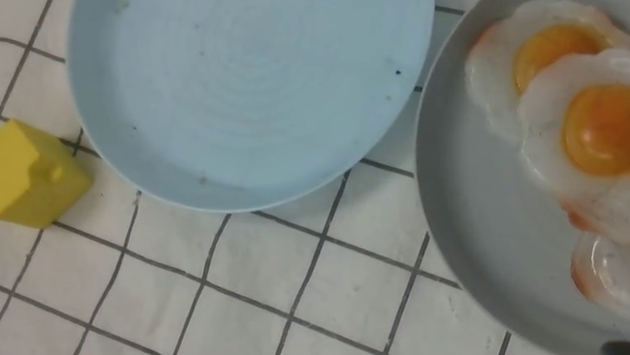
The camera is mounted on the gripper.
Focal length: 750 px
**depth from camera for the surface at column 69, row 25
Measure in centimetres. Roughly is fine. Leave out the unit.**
41

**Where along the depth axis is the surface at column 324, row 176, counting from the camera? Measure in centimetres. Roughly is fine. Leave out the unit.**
35

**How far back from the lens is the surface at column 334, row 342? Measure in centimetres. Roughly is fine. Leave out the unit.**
34

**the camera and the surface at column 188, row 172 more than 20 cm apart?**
Yes.

